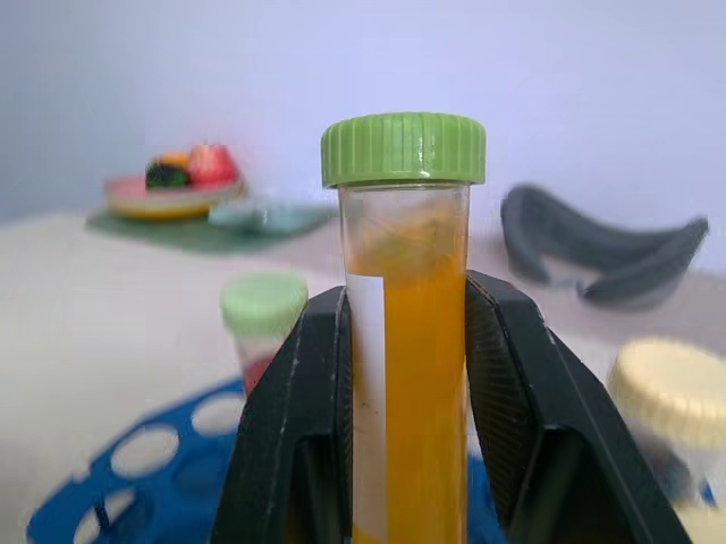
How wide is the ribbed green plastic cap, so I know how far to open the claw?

12 mm

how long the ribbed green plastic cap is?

32 mm

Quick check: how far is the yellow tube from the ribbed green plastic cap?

41 mm

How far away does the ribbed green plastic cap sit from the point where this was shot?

78 mm

